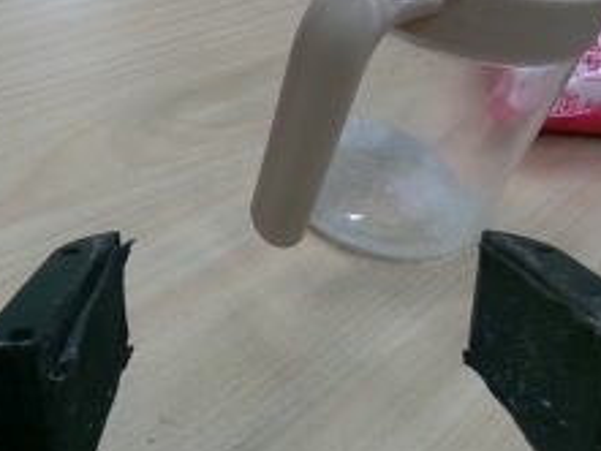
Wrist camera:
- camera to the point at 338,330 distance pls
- 174 millimeters.
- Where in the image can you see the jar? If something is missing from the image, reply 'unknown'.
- 439,161
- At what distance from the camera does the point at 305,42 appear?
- 131 millimeters.
